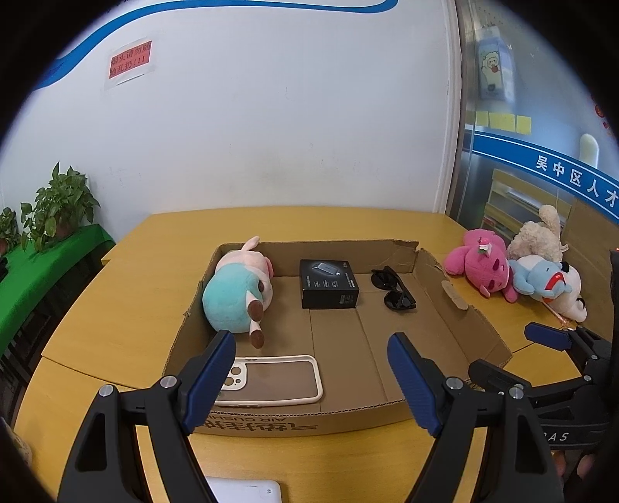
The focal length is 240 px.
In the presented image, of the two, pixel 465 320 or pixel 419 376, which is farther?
pixel 465 320

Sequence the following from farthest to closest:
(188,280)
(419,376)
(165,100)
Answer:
(165,100), (188,280), (419,376)

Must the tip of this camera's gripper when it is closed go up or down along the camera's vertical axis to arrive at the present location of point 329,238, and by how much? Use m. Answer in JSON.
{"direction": "up", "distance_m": 0.115}

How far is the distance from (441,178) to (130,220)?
1.426m

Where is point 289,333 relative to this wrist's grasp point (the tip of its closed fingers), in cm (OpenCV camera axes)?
(-3.3, 7.1, 23.2)

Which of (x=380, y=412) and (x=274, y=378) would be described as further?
(x=274, y=378)

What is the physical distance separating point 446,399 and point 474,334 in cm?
32.6

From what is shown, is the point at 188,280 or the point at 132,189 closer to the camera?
the point at 188,280

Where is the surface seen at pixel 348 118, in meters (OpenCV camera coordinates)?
(0.140, -0.552, 0.750)

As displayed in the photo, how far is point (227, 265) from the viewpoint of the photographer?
353 mm

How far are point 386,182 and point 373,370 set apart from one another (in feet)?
2.654

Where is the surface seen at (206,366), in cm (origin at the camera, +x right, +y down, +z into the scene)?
(-4.2, 4.0, 8.2)

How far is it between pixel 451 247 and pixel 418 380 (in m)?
0.739

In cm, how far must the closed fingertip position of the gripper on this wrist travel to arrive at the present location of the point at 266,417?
11.3

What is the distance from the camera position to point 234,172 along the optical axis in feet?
2.678

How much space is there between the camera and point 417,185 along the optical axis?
919 millimetres

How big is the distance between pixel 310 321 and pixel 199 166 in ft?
2.454

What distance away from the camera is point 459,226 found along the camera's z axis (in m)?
0.860

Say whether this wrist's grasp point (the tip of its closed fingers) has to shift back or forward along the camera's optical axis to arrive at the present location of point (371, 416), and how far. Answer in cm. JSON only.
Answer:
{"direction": "forward", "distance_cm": 7.0}

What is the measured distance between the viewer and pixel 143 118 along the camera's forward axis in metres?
0.619

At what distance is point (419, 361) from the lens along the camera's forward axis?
0.282ft

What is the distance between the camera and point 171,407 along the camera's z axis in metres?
0.059

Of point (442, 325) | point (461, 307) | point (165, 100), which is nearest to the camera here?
point (461, 307)

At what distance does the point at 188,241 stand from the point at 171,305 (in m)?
0.289

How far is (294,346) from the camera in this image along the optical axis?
341 mm

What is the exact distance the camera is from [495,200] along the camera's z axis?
2.371 feet

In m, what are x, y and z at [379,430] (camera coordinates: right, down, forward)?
(0.085, 0.202, 0.232)
